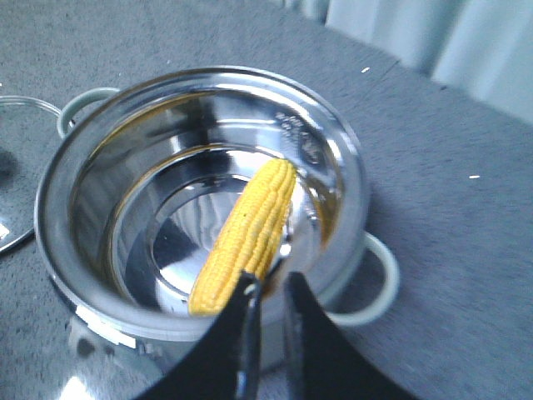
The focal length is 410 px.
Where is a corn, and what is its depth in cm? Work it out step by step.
Location: (246, 243)
Opposite edges: (222, 228), (273, 254)
Apparent span = √((273 - 222)² + (254 - 228)²) = 57 px
Real span ≈ 4.6 cm
Depth = focal length × real span / apparent span = 410 × 4.6 / 57 = 33.1 cm
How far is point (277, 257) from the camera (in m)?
0.332
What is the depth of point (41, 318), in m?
0.380
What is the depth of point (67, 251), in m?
0.277
